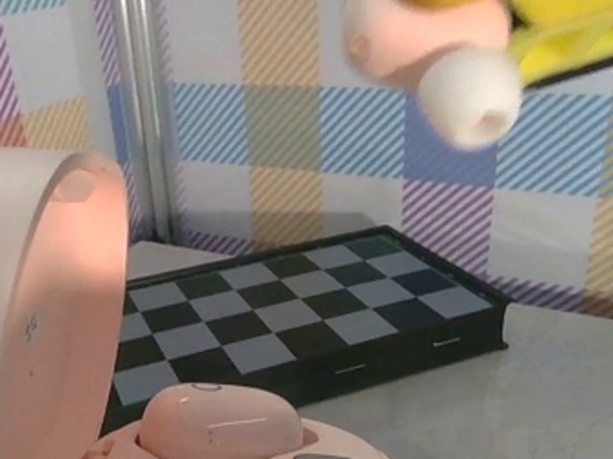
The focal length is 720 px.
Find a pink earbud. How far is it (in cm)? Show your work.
Pixel: (441, 58)
Opposite edges: (345, 47), (519, 80)
Size in pixels = √((519 - 345)² + (80 - 47)²) = 177 px
True size ≈ 2.2 cm
Distance from the camera = focal length · true size / size in pixels = 720 · 2.2 / 177 = 8.9 cm
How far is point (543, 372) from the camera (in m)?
0.518
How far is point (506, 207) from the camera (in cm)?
66.6
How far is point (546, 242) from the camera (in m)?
0.660
